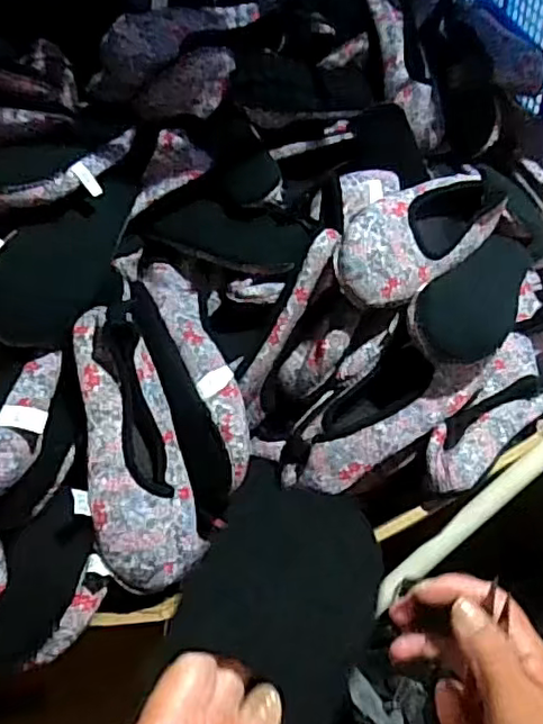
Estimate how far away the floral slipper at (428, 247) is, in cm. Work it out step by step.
Edge pixels: (342, 288), (487, 182)
Real span across the view ≈ 18.9 cm
Span in pixels = sqrt((487 - 342)^2 + (288 - 182)^2) = 180 px
Focal length ≈ 660 px
Depth = focal length * real span / span in pixels = 660 * 18.9 / 180 = 69.3 cm
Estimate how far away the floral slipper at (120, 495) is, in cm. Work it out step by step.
Edge pixels: (89, 310), (163, 588)
Real span across the view ≈ 25.4 cm
Span in pixels = sqrt((163 - 89)^2 + (588 - 310)^2) = 288 px
Depth = focal length * real span / span in pixels = 660 * 25.4 / 288 = 58.2 cm
